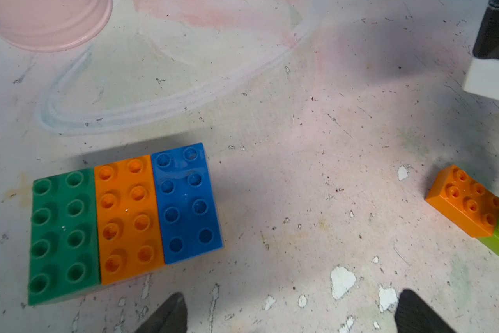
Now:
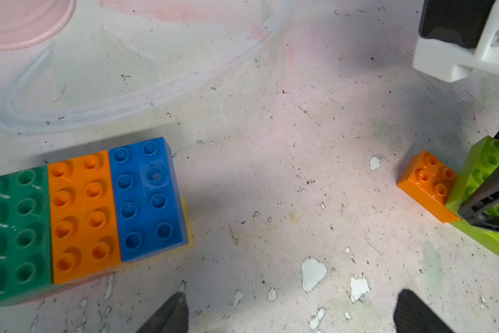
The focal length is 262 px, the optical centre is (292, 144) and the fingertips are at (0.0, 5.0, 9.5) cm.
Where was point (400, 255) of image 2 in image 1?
[428, 266]
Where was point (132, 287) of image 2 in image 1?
[168, 289]
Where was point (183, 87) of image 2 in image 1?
[215, 92]
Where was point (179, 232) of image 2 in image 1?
[219, 238]
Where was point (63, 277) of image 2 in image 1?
[111, 278]
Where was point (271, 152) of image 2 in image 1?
[301, 158]
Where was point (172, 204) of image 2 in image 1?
[212, 210]
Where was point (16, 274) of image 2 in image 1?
[67, 273]
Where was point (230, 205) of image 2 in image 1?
[261, 210]
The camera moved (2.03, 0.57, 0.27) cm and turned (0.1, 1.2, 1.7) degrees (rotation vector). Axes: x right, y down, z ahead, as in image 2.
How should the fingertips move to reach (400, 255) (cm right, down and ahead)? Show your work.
Match in image 1: (428, 266)
Lens distortion: small
Corrected for the turn = (428, 266) rotated by (-0.1, -1.2, -1.7) degrees = (425, 261)
Disparity in x = 425 − 400 = 25 px
Pixels from centre = 425 − 292 = 133 px
Depth = (focal length × move right − pixels from centre × move ahead) / disparity = (262 × 2.03 − 133 × 0.27) / 25 = (531.86 − 35.91) / 25 = 495.95 / 25 = 19.8 cm
Right of the camera ≈ 8.2 cm
Down from the camera ≈ 7.7 cm
From the fingertips = (right, down, depth) − fingertips = (8.2, 7.7, 19.8) − (0.0, 5.0, 9.5) = (8.2, 2.7, 10.3) cm
Between the fingers? no
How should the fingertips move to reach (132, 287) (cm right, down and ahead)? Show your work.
Match in image 1: (168, 289)
Lens distortion: small
Corrected for the turn = (168, 289) rotated by (-0.1, -1.2, -1.7) degrees = (166, 295)
Disparity in x = 166 − 132 = 34 px
Pixels from centre = 166 − 292 = -126 px
Depth = (focal length × move right − pixels from centre × move ahead) / disparity = (262 × 2.03 − (-126) × 0.27) / 34 = (531.86 − (-34.02)) / 34 = 565.88 / 34 = 16.6 cm
Right of the camera ≈ -10.1 cm
Down from the camera ≈ 8.4 cm
From the fingertips = (right, down, depth) − fingertips = (-10.1, 8.4, 16.6) − (0.0, 5.0, 9.5) = (-10.1, 3.4, 7.1) cm
Between the fingers? no
